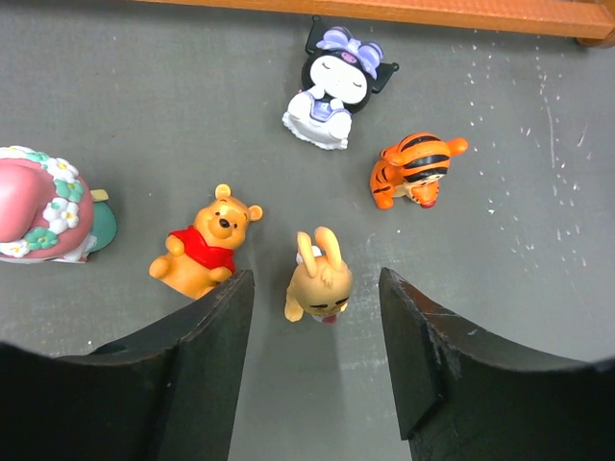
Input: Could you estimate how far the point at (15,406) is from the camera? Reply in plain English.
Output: From where the picture was taken, the point at (15,406) is about 39 millimeters away.
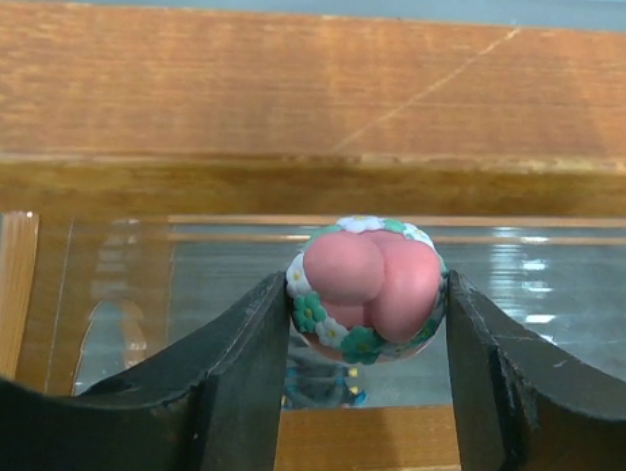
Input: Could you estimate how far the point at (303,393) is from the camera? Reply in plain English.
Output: From where the picture was taken, the point at (303,393) is about 246 millimeters away.
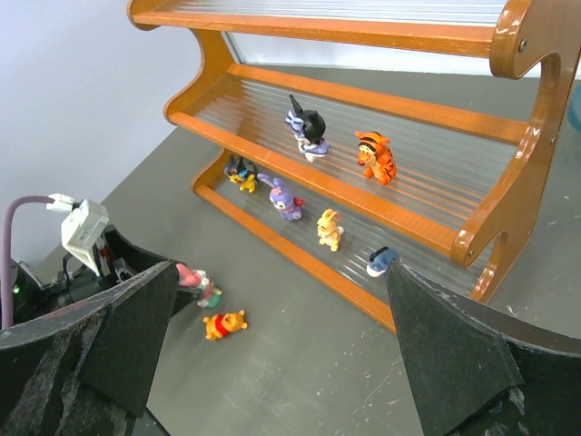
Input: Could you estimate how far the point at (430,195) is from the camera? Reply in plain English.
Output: From where the picture was taken, the point at (430,195) is about 307 millimeters away.
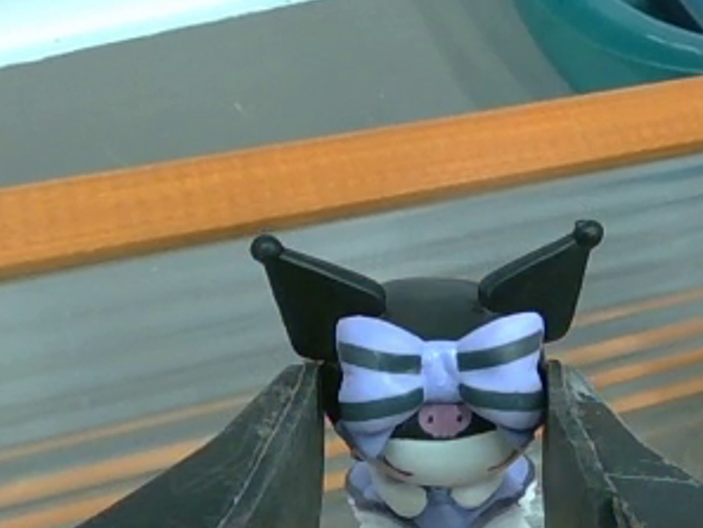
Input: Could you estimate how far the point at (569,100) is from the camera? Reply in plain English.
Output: From where the picture was taken, the point at (569,100) is about 242 millimeters away.
